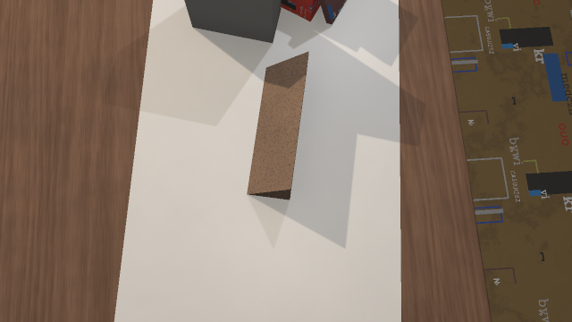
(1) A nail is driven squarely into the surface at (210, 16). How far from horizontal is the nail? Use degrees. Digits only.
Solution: 0
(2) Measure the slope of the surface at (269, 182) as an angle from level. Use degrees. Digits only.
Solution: 49
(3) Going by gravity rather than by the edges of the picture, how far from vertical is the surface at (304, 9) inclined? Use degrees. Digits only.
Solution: 0
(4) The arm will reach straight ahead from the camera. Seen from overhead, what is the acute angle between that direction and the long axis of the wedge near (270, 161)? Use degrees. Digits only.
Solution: 5
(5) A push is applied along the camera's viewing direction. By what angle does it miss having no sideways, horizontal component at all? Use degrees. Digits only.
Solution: 15
